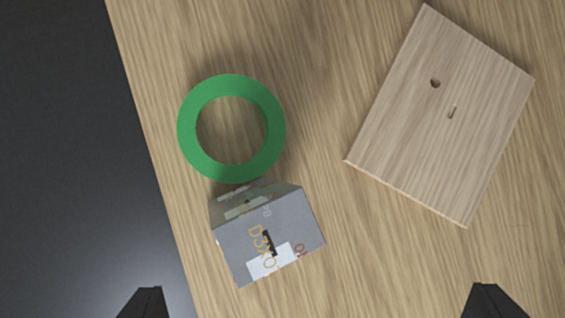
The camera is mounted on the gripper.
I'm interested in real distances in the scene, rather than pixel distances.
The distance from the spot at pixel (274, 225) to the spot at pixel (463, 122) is 31.9 centimeters.
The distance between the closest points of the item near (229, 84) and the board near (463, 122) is 7.6 centimeters.
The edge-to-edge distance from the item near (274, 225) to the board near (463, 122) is 9.2 centimeters.
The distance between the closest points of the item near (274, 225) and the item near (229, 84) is 0.4 centimeters.
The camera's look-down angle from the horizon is 78 degrees.
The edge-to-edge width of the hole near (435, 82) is 1.4 centimeters.
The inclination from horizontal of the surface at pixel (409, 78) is 0 degrees.
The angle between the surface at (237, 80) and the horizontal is 0 degrees.
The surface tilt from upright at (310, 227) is 90 degrees.
